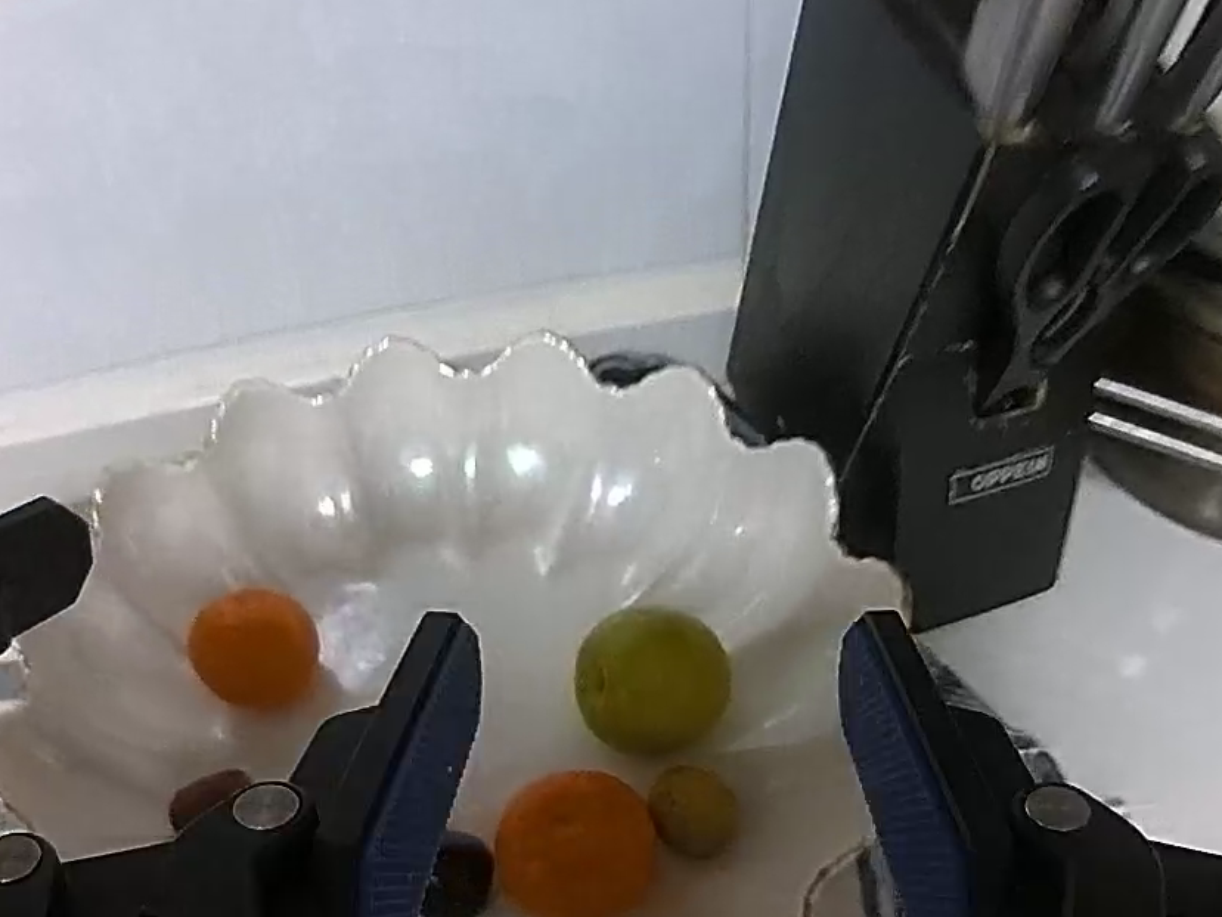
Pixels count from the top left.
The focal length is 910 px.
If the photo were rotated 180 degrees, which side of the black knife block at (871, 334) would the green round fruit at (650, 674) be on, right or left? Right.
If this photo were rotated 180 degrees, would the black knife block at (871, 334) end up left of centre? Yes.
